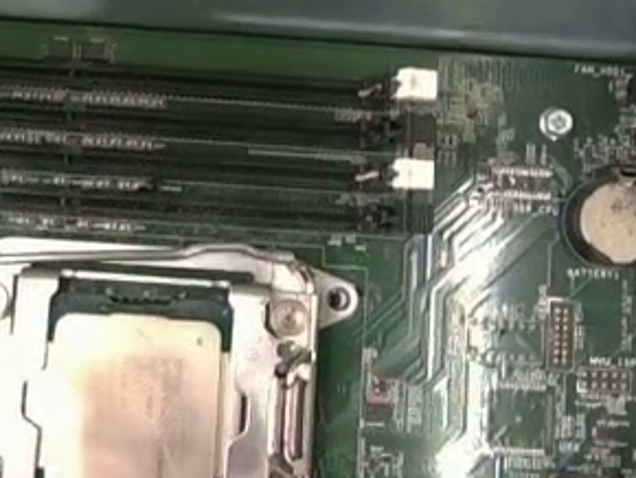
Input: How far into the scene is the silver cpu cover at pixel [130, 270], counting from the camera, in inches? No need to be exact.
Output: About 8 inches
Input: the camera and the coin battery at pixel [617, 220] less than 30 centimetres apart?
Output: Yes
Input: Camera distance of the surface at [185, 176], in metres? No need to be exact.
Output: About 0.21 metres
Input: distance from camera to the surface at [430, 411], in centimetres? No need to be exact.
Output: About 22 centimetres
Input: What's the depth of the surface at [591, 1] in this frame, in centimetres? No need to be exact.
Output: About 19 centimetres
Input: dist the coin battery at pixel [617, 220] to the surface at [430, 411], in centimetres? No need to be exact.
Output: About 6 centimetres
